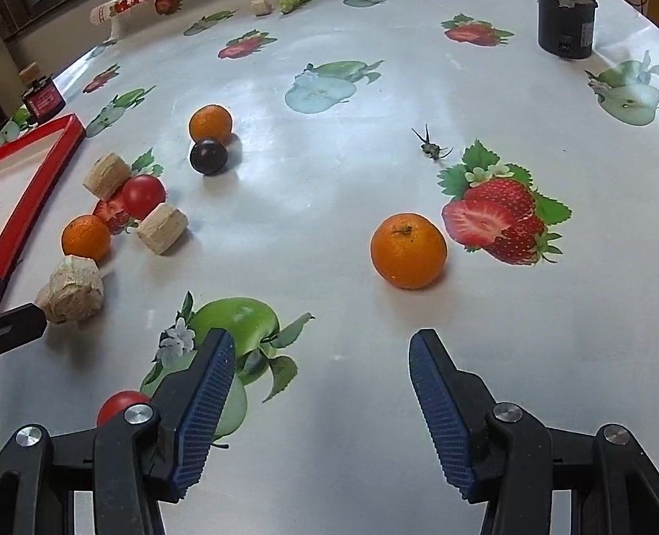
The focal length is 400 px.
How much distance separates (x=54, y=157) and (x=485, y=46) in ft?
1.448

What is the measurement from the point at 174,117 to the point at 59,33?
6.179 feet

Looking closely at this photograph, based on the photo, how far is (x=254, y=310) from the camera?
0.197m

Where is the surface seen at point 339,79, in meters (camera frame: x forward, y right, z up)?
(0.315, 0.010, 0.162)

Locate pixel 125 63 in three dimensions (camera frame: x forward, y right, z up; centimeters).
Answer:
(50.3, -32.3, 31.6)

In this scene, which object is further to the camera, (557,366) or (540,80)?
(540,80)

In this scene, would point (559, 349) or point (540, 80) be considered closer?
point (559, 349)

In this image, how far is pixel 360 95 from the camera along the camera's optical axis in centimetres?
29.3

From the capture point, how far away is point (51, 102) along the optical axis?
446mm

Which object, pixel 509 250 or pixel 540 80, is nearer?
pixel 509 250

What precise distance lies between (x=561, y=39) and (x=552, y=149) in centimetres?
15.5

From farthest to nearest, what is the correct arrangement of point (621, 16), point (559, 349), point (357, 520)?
point (621, 16)
point (559, 349)
point (357, 520)

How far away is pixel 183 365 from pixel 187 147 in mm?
192

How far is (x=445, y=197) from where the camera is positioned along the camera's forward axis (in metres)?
0.215

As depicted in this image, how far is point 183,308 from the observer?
206 mm

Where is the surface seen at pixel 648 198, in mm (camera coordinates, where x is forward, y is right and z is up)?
(182, 197, 37)

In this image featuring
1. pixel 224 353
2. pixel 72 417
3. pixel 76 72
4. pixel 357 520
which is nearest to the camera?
pixel 224 353

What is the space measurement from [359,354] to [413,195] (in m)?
0.099

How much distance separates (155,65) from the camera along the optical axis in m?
0.452

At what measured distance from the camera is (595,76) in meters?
0.262

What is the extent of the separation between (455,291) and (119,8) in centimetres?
73.7

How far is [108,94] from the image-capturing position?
1.433ft

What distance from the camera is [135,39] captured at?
1.923 ft
